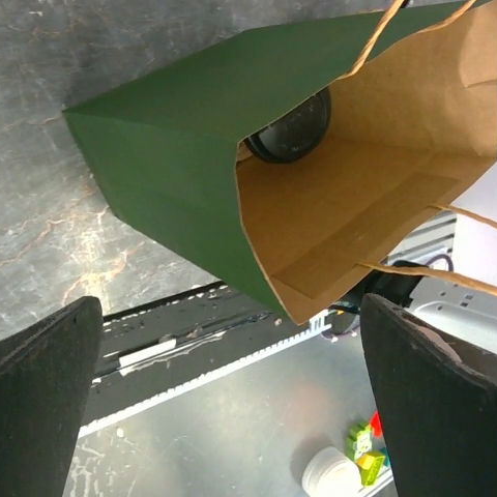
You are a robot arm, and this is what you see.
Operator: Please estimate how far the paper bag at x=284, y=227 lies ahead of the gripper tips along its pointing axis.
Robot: 14.7 centimetres.
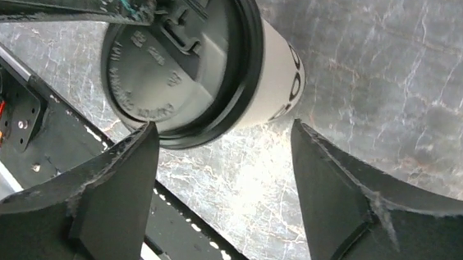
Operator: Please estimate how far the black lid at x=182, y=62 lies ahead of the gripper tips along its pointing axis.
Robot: 2.8 centimetres.
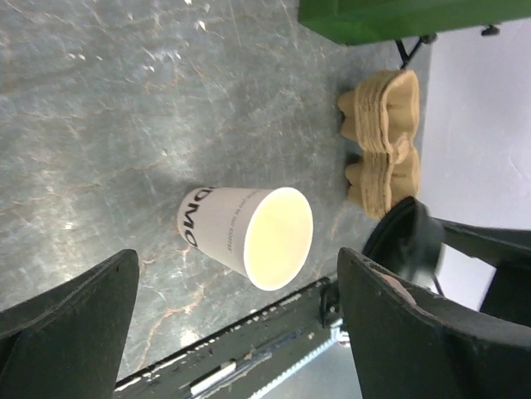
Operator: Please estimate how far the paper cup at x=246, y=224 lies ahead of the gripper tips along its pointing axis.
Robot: 9.2 centimetres.
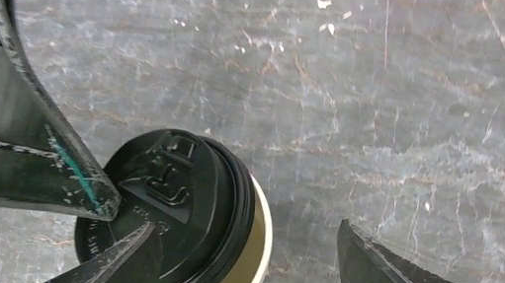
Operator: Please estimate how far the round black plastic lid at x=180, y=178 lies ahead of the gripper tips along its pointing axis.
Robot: 4.2 centimetres.
